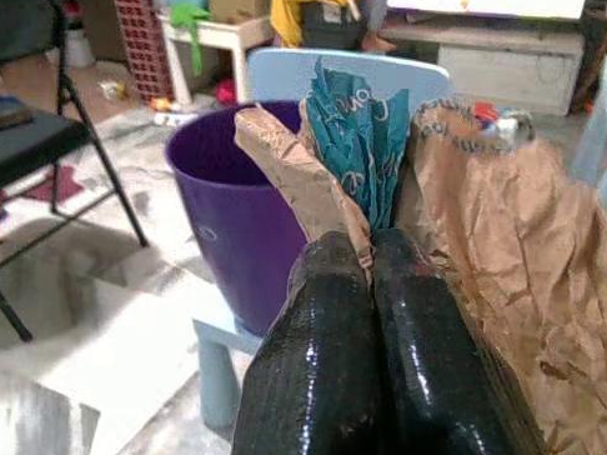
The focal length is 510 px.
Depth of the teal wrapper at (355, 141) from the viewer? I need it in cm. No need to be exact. Approximately 11 cm.
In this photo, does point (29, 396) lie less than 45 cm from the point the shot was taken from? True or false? False.
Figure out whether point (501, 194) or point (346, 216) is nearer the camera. It looks like point (346, 216) is nearer.
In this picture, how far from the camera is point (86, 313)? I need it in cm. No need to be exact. 128 cm.
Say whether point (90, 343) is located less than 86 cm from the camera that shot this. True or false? False.
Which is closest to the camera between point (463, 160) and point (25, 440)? That would be point (463, 160).
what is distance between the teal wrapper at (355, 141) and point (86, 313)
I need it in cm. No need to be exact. About 131 cm, straight-line.
